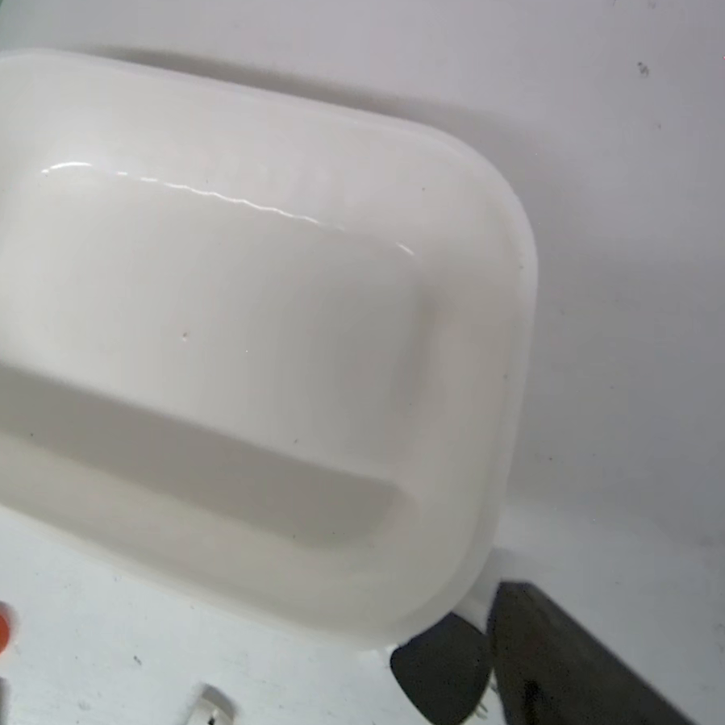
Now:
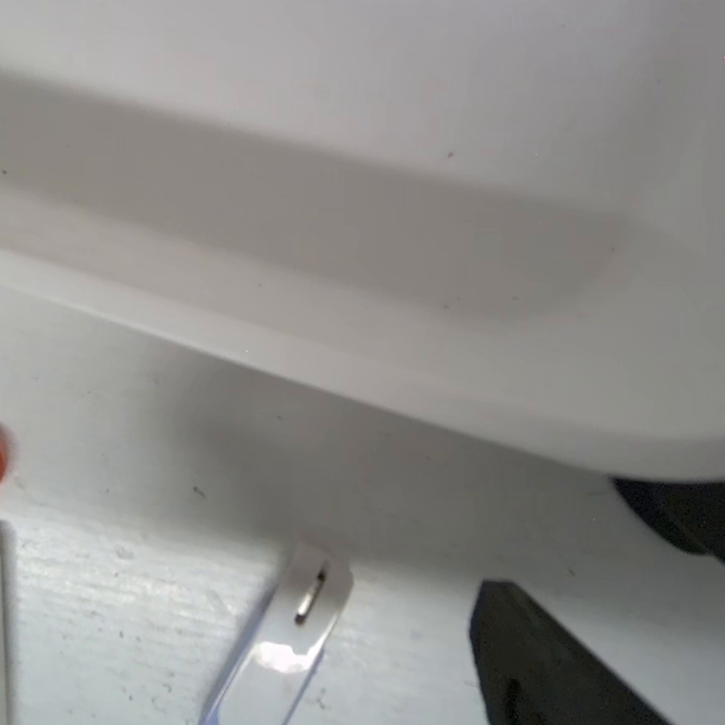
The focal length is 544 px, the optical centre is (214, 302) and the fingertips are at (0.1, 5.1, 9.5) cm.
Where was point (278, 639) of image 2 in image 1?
out of view
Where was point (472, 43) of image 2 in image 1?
[306, 374]
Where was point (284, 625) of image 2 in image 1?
out of view
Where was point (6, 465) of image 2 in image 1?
[10, 636]
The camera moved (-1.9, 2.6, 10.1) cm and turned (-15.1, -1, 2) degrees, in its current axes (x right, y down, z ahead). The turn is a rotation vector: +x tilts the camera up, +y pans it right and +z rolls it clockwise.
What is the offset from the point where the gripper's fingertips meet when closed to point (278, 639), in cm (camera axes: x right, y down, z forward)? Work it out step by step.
In image 1: out of view, so can't triangulate
Depth ≈ 14.0 cm
Right of the camera ≈ 1.7 cm
Down from the camera ≈ 8.1 cm
Offset = (right, down, depth) − fingertips = (1.7, 8.1, 14.0) − (0.1, 5.1, 9.5) = (1.6, 3.0, 4.5) cm
Between the fingers? no
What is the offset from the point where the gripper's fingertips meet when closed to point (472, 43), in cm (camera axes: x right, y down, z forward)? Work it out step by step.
In image 1: (306, 374)
Lens distortion: small, but non-square pixels can throw off triangulation
Depth ≈ 13.5 cm
Right of the camera ≈ 6.4 cm
Down from the camera ≈ -6.0 cm
Offset = (right, down, depth) − fingertips = (6.4, -6.0, 13.5) − (0.1, 5.1, 9.5) = (6.3, -11.1, 4.0) cm
Between the fingers? no
